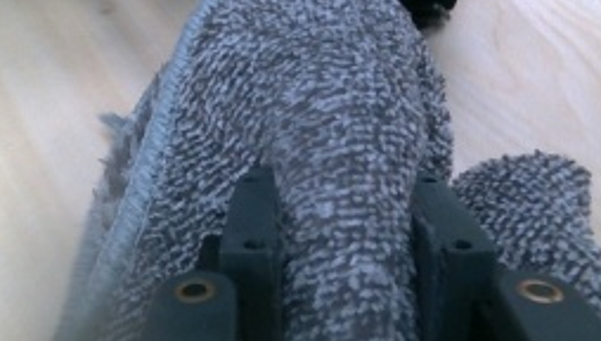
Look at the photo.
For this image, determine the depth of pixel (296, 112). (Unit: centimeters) About 9.7 cm from the camera.
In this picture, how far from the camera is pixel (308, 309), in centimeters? Roughly 7.6 cm.
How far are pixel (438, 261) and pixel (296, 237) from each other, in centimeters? Straight line: 2.2 cm.
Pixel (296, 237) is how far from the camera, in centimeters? That's 8.3 cm.
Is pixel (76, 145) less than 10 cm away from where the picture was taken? no
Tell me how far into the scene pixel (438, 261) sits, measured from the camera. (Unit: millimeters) 75 mm or so.
